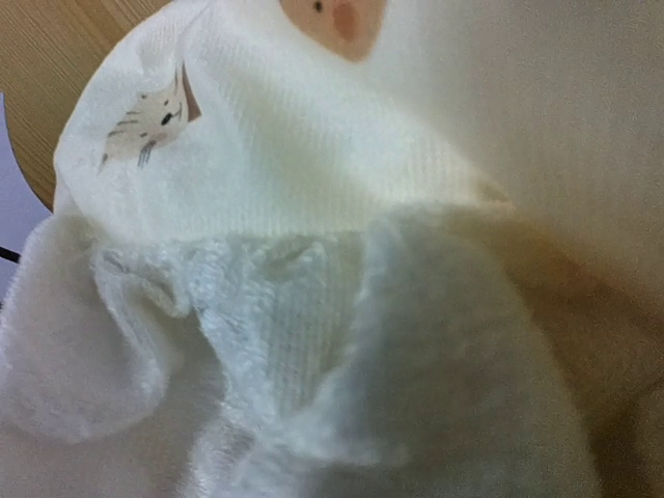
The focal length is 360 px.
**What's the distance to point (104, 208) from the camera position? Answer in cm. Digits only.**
7.3

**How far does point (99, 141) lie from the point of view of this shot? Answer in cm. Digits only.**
7.4

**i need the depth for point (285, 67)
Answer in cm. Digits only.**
5.6

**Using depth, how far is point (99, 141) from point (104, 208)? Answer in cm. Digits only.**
1.7

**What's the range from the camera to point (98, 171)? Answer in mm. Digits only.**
70

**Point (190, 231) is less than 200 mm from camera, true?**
Yes.

